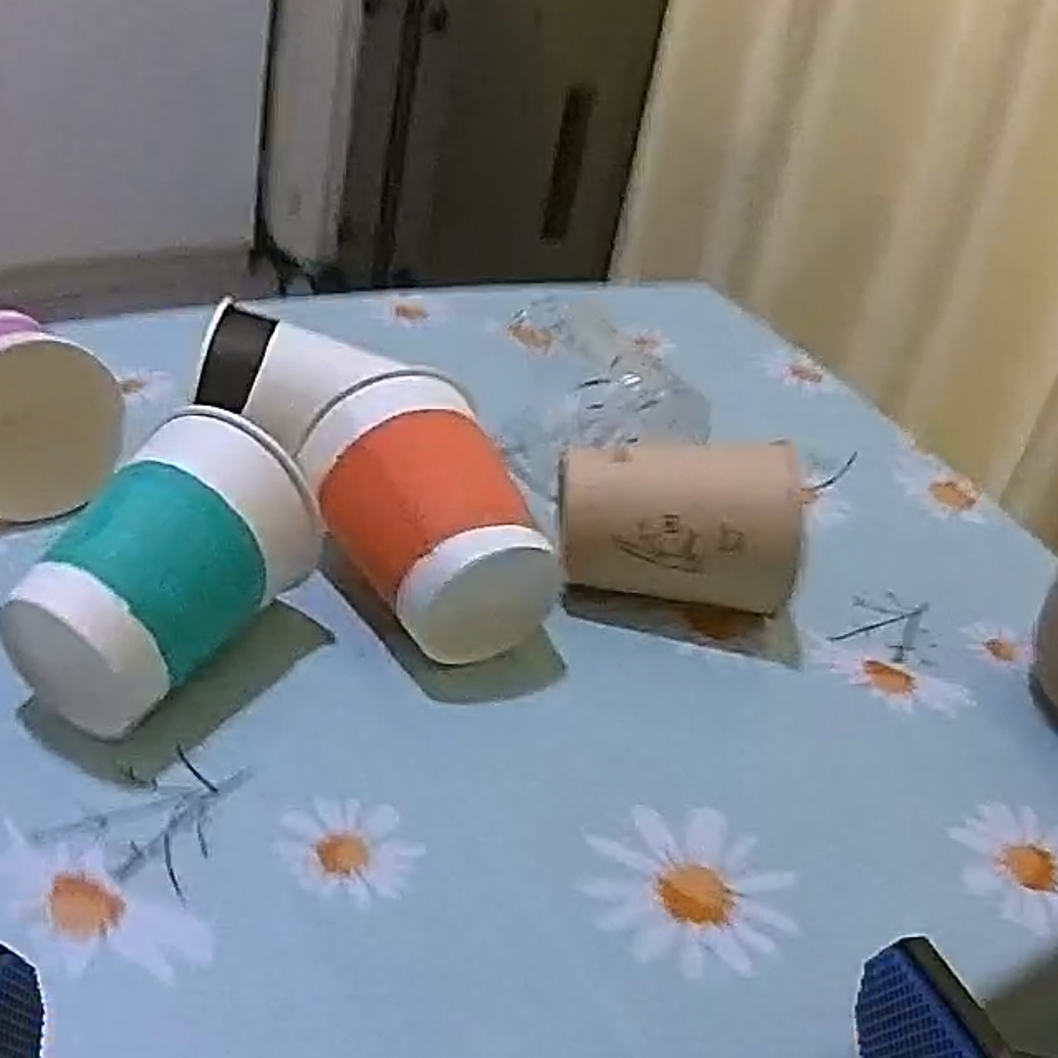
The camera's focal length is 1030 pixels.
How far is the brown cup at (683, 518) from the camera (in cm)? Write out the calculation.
Real size ≈ 6.0 cm
Edges: (683, 442), (683, 605)
Apparent size = 605 - 442 = 163 px
Distance = focal length * real size / apparent size = 1030 * 6.0 / 163 = 37.9 cm
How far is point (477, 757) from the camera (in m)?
0.322
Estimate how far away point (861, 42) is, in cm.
95.7
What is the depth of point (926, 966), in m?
0.099
